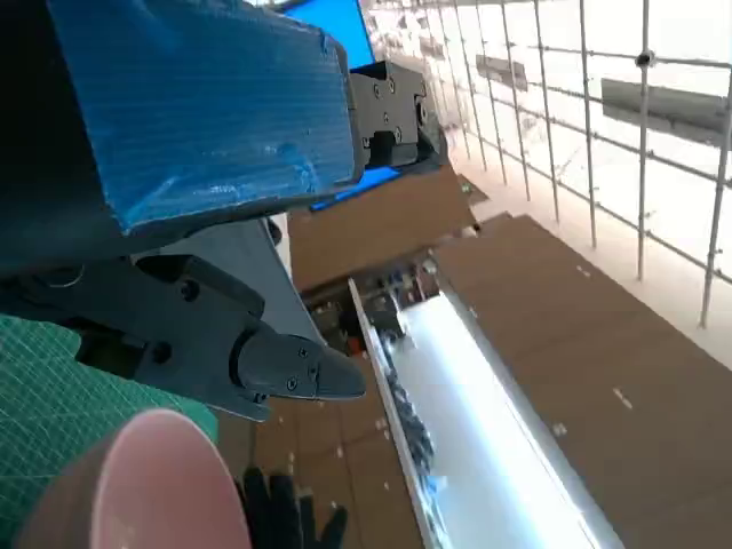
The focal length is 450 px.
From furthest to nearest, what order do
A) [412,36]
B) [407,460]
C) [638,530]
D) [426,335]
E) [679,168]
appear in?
[412,36]
[426,335]
[679,168]
[407,460]
[638,530]

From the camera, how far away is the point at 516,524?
209.1 centimetres

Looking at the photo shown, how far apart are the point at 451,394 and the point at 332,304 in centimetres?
122.2

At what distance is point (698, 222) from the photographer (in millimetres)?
2660

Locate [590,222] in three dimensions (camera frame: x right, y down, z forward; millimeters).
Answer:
(1841, -446, 3636)

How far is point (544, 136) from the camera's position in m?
3.846

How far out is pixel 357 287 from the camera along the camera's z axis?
3.751 m

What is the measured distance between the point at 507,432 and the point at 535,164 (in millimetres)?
2667

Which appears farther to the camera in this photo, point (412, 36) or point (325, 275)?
point (412, 36)

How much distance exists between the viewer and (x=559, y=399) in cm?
219.8

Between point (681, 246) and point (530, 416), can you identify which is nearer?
point (530, 416)

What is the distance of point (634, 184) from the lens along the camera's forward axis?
3.058 m

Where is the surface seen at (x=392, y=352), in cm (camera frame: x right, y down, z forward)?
(20.3, 54.5, 324.2)

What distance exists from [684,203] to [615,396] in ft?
4.596

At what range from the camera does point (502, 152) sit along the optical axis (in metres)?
4.570

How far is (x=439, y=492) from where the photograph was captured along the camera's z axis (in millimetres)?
2327

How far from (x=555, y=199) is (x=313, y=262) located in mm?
2206
